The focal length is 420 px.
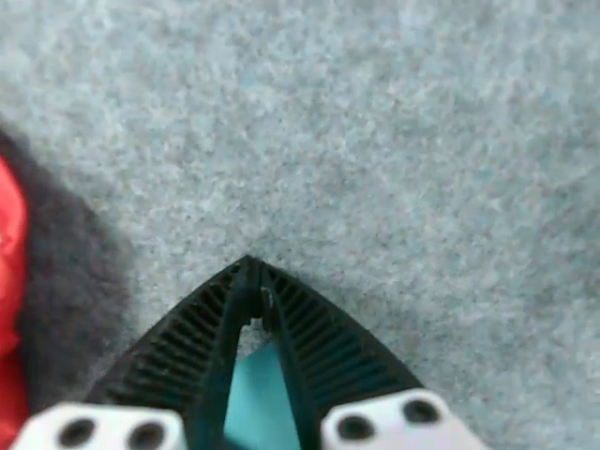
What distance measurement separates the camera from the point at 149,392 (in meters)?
0.083

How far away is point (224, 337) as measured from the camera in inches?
3.94

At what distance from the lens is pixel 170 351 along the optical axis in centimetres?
9.2

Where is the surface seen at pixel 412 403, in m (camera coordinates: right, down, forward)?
(0.022, 0.034, 0.080)

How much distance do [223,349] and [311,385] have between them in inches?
0.97

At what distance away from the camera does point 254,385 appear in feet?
0.451

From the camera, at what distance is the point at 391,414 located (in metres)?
0.076

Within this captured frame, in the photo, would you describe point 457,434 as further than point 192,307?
No

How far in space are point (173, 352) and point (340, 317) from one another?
0.039m

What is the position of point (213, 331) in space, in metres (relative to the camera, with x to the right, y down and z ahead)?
(-0.019, 0.026, 0.099)

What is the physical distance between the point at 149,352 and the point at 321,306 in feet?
0.134

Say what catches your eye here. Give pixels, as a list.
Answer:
- red shirt [7, 281]

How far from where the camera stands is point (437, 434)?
0.073 meters

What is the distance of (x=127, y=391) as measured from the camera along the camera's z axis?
0.271 ft

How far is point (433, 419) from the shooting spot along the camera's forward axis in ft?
0.254
